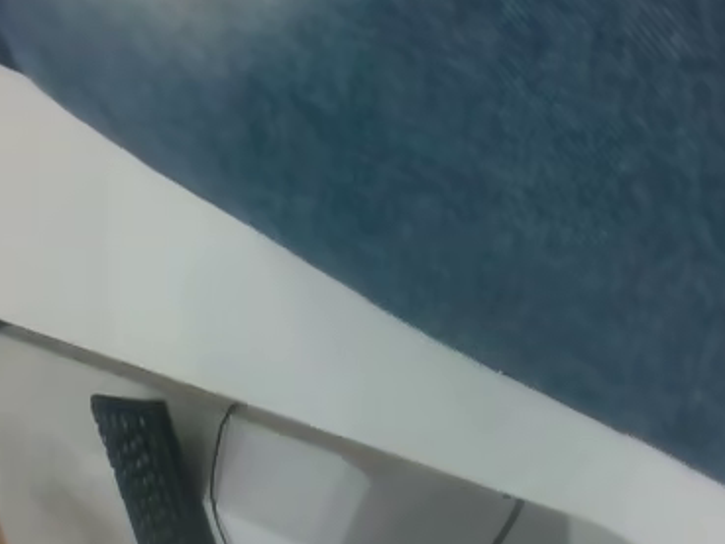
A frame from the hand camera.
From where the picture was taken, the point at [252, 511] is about 1.138 m away.
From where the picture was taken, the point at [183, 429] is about 1.197 m away.
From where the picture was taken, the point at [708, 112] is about 0.162 m away.
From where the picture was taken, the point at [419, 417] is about 0.238 m away.
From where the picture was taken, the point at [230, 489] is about 1.158 m away.
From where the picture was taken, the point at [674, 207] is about 0.170 m away.
